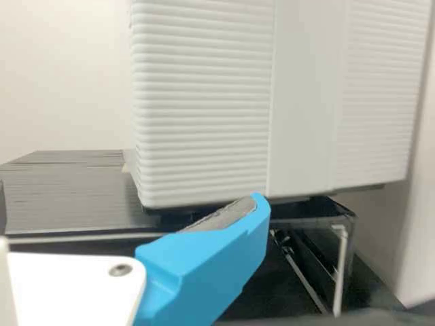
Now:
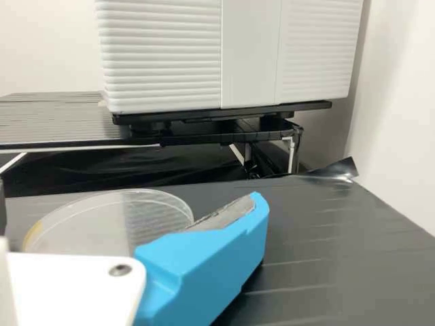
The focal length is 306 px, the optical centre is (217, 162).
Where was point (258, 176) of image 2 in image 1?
[292, 252]
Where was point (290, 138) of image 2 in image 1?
[342, 227]
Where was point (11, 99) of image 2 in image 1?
[33, 160]
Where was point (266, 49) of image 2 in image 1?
[317, 133]
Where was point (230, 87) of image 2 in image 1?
[277, 175]
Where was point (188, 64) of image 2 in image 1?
[232, 152]
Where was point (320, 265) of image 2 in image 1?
out of view
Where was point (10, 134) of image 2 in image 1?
[28, 215]
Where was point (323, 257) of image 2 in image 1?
out of view
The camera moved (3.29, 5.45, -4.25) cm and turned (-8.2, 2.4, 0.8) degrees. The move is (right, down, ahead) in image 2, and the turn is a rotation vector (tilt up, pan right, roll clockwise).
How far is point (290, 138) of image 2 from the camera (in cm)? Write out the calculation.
In image 1: (342, 227)
Lens distortion: small
Corrected for the turn = (342, 227) rotated by (8.2, -2.4, -0.8) degrees = (326, 180)
Disparity in y = 180 - 138 = 42 px
Pixels from centre = 180 - 162 = 18 px
Depth = (focal length · move down - pixels from centre · move ahead) / disparity = (306 · 5.45 - 18 · (-4.25)) / 42 = (1667.7 - (-76.5)) / 42 = 1744.2 / 42 = 41.5 cm
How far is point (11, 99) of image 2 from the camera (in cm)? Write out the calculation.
In image 1: (33, 160)
Lens distortion: small
Corrected for the turn = (33, 160) rotated by (8.2, -2.4, -0.8) degrees = (13, 118)
Disparity in y = 118 - 99 = 19 px
Pixels from centre = 118 - 162 = -44 px
Depth = (focal length · move down - pixels from centre · move ahead) / disparity = (306 · 5.45 - (-44) · (-4.25)) / 19 = (1667.7 - 187) / 19 = 1480.7 / 19 = 77.9 cm
